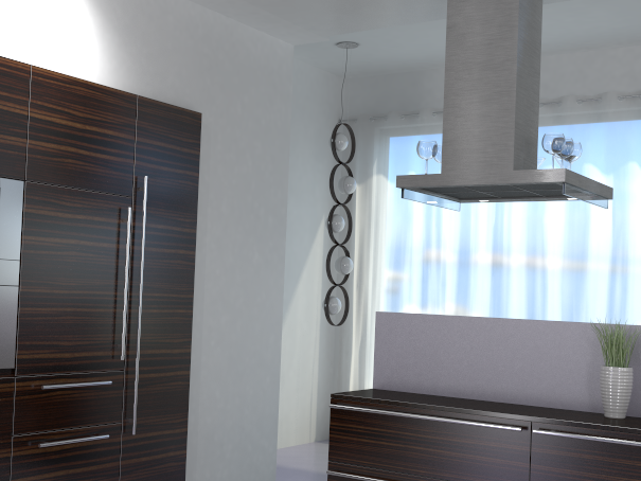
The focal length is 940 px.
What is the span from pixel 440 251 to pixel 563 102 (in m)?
1.65

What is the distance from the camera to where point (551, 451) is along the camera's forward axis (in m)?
4.43

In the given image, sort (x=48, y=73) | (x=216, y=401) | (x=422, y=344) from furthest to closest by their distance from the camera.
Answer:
(x=216, y=401) > (x=422, y=344) > (x=48, y=73)

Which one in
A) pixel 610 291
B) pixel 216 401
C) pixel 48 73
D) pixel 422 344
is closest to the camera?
pixel 48 73

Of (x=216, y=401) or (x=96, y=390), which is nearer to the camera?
(x=96, y=390)

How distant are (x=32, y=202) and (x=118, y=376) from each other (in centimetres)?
116

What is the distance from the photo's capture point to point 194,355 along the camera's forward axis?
5960 millimetres

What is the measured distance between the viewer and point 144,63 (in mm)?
5562

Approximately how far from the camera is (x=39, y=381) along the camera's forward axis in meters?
4.79

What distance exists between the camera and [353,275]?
353 inches

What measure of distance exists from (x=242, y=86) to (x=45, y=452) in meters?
2.83

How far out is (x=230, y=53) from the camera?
20.6ft

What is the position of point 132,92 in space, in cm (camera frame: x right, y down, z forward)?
(-110, -87, 548)

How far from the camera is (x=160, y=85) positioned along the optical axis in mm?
5680

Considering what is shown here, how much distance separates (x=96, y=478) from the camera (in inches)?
202

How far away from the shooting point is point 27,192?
4.71 metres

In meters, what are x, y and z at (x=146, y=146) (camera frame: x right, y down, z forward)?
(-1.02, -0.55, 5.49)

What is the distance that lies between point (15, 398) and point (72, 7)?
2.12 m

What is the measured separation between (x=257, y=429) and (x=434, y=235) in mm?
2840

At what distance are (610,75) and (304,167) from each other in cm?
270

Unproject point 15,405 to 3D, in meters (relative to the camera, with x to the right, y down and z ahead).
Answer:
(-1.55, 0.84, 4.65)

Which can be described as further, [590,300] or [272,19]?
[590,300]

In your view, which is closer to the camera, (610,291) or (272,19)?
(272,19)
